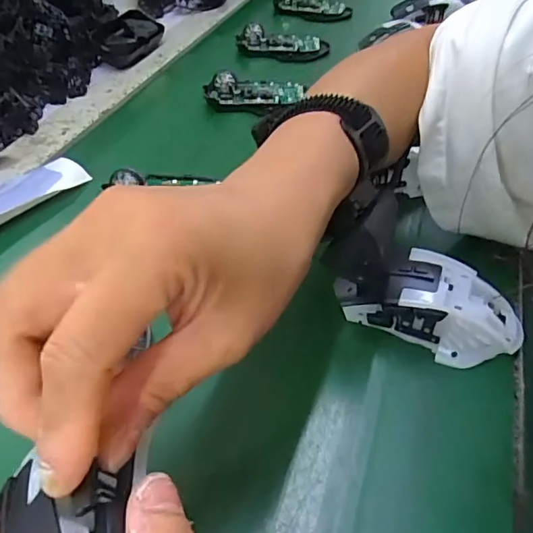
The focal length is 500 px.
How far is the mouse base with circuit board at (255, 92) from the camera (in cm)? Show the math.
Endpoints: (202, 87), (304, 96)
Actual span ≈ 10.9 cm
Span in the image = √((304 - 202)² + (96 - 87)²) = 102 px
Distance = focal length · actual span / span in the image = 500 · 10.9 / 102 = 53.4 cm
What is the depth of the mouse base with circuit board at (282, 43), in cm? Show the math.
Endpoints: (236, 37), (330, 51)
Actual span ≈ 12.0 cm
Span in the image = √((330 - 236)² + (51 - 37)²) = 95 px
Distance = focal length · actual span / span in the image = 500 · 12.0 / 95 = 63.2 cm
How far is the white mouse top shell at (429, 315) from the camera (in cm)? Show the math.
Endpoints: (338, 278), (502, 353)
Actual span ≈ 11.2 cm
Span in the image = √((502 - 338)² + (353 - 278)²) = 180 px
Distance = focal length · actual span / span in the image = 500 · 11.2 / 180 = 31.1 cm
